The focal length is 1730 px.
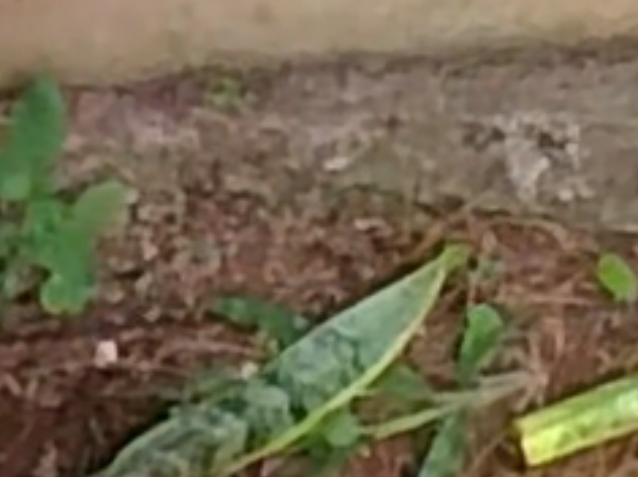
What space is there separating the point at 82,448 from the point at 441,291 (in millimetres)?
142

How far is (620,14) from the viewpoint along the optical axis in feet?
2.023

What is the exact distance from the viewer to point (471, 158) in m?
0.631

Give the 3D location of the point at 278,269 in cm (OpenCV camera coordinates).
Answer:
(-1.5, 1.2, 66.1)

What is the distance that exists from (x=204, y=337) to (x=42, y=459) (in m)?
0.073

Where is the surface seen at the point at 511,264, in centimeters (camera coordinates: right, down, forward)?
(7.1, 1.0, 63.4)

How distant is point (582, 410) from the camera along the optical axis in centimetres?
60.3

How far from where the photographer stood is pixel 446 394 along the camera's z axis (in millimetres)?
617

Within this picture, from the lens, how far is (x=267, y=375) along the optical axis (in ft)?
2.065

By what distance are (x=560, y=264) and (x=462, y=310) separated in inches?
1.58

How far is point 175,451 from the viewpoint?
62.2 centimetres

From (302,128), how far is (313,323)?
7.2 cm

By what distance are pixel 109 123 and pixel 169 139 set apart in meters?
0.023

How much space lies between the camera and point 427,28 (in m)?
0.620

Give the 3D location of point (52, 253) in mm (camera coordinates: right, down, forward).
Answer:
(-91, 5, 599)

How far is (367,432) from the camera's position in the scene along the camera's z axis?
61.7 centimetres

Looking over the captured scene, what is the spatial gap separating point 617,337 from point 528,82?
0.326 ft

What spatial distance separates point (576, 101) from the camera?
0.626 m
